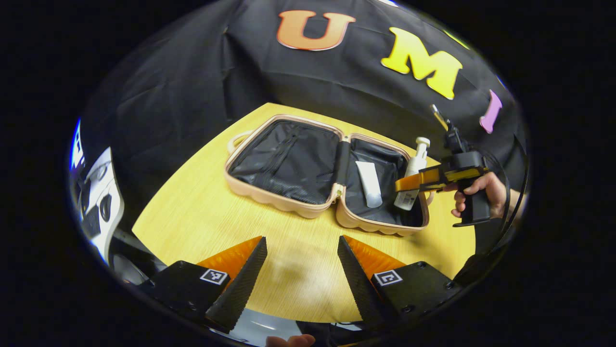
Compute the depth of the spot at pixel 211,238 in camera coordinates. No need to be exact.
Answer:
211 millimetres
What depth would a depth sensor at the camera report for the spot at pixel 221,192? No need to be exact.
Answer:
280 millimetres
Give me the range from the camera to the spot at pixel 190,124. No need to be exact.
Answer:
481 millimetres
Please tell me the depth of the spot at pixel 380,90 as seen from the camera. No need to be exact.
Answer:
439 millimetres
The spot at pixel 190,124 to the spot at pixel 211,238, how far? No need to be exact.
Answer:
570 millimetres
Identify whichever of the spot at pixel 331,107 and the spot at pixel 242,217 lies farther from the camera.
Answer:
the spot at pixel 331,107
How distant is the spot at pixel 331,107 from the spot at pixel 221,192? No need to be exact.
Answer:
523 millimetres
Distance from the spot at pixel 380,90 to the spot at pixel 242,217? No need to be exact.
Answer:
621 millimetres
